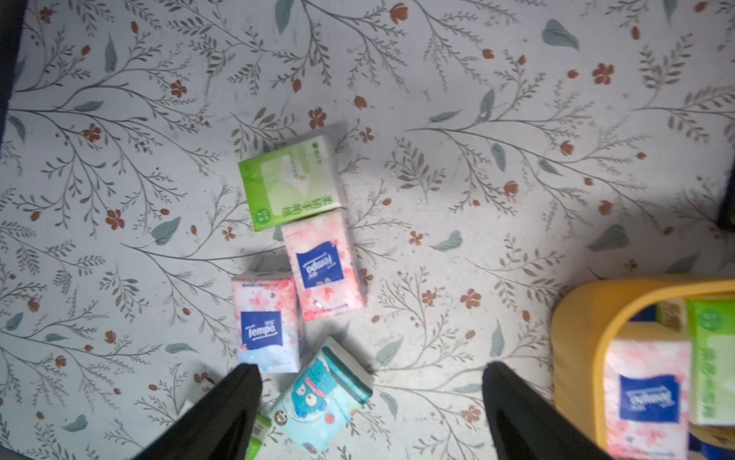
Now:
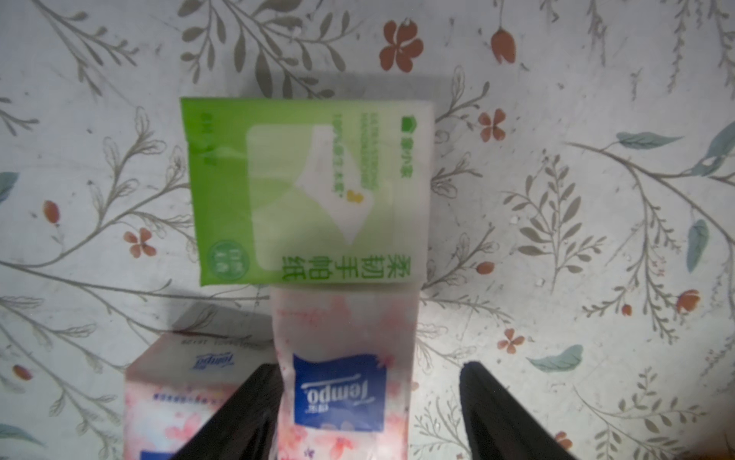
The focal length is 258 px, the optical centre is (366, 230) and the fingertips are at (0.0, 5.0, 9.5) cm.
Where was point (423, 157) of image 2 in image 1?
[324, 154]
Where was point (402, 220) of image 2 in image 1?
[323, 181]
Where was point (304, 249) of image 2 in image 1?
[289, 203]
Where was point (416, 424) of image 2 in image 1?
[379, 301]
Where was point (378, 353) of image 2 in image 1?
[330, 239]
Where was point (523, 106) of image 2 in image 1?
[378, 122]
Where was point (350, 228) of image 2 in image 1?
[304, 190]
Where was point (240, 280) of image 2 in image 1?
[269, 223]
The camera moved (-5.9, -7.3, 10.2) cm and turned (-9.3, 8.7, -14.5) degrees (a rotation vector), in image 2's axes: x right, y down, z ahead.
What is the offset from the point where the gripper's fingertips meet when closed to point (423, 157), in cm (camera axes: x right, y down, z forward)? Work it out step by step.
In image 1: (324, 154)
Lens distortion: small
Corrected for the turn = (324, 154) rotated by (9.3, -8.7, 14.5) degrees = (307, 88)
Parallax in x = 307 - 423 = -116 px
Pixels from centre = 307 - 366 = -59 px
Depth = (focal length * move right - pixels from centre * move ahead) / parallax = (258 * (-5.9) - (-59) * 10.2) / (-116) = (-1522.2 - (-601.8)) / (-116) = -920.4 / (-116) = 7.9 cm
Right of the camera = (x - centre x) * depth / focal length = (423 - 366) * 7.9 / 258 = 1.7 cm
Down from the camera = (y - centre y) * depth / focal length = (157 - 230) * 7.9 / 258 = -2.2 cm
Offset = (right, down, depth) - fingertips = (1.7, -2.2, 7.9) - (0.0, 5.0, 9.5) = (1.7, -7.2, -1.6) cm
Would closing now pinch that exact spot? no
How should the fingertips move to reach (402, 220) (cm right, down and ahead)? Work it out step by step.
In image 1: (323, 181)
Lens distortion: small
Corrected for the turn = (323, 181) rotated by (9.3, -8.7, 14.5) degrees = (299, 118)
Parallax in x = 299 - 402 = -103 px
Pixels from centre = 299 - 366 = -67 px
Depth = (focal length * move right - pixels from centre * move ahead) / parallax = (258 * (-5.9) - (-67) * 10.2) / (-103) = (-1522.2 - (-683.4)) / (-103) = -838.8 / (-103) = 8.1 cm
Right of the camera = (x - centre x) * depth / focal length = (402 - 366) * 8.1 / 258 = 1.1 cm
Down from the camera = (y - centre y) * depth / focal length = (220 - 230) * 8.1 / 258 = -0.3 cm
Offset = (right, down, depth) - fingertips = (1.1, -0.3, 8.1) - (0.0, 5.0, 9.5) = (1.1, -5.3, -1.4) cm
Would closing now pinch that exact spot? no
